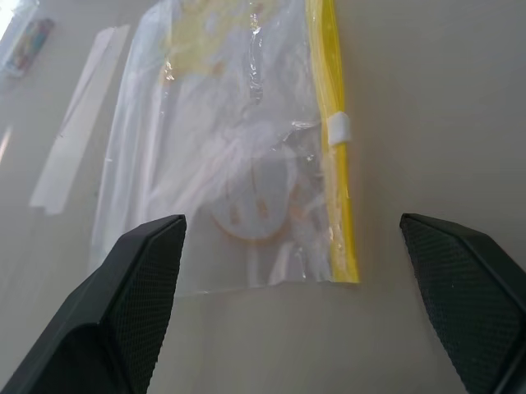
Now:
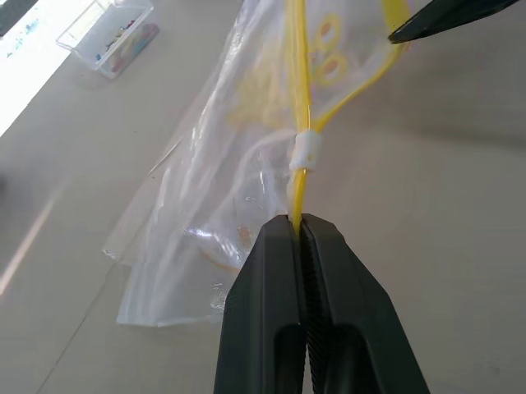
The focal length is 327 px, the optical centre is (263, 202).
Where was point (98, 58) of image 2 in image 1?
[4, 63]
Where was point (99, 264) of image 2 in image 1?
[29, 216]
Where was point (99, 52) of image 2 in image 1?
[4, 57]
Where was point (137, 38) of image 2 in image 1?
[34, 34]
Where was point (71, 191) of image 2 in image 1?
[1, 177]
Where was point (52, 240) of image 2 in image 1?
out of view
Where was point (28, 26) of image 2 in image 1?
out of view
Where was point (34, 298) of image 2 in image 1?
out of view
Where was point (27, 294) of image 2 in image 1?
out of view
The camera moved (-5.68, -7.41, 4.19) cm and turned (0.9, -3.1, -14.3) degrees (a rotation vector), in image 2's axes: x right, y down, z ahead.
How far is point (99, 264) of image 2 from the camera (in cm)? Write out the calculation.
Match in image 1: (29, 216)
Lens distortion: small
Corrected for the turn = (29, 216) rotated by (-0.9, 3.1, 14.3) degrees = (58, 167)
Parallax in y = 167 - 264 = -97 px
Pixels from centre = 167 - 202 = -35 px
Depth = (focal length * move down - pixels from centre * move ahead) / parallax = (327 * (-7.41) - (-35) * 4.19) / (-97) = (-2423.07 - (-146.65)) / (-97) = -2276.42 / (-97) = 23.5 cm
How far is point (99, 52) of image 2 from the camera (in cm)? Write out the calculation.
Match in image 1: (4, 57)
Lens distortion: small
Corrected for the turn = (4, 57) rotated by (-0.9, 3.1, 14.3) degrees = (74, 14)
Parallax in y = 14 - 52 = -38 px
Pixels from centre = 14 - 202 = -188 px
Depth = (focal length * move down - pixels from centre * move ahead) / parallax = (327 * (-7.41) - (-188) * 4.19) / (-38) = (-2423.07 - (-787.72)) / (-38) = -1635.35 / (-38) = 43.0 cm
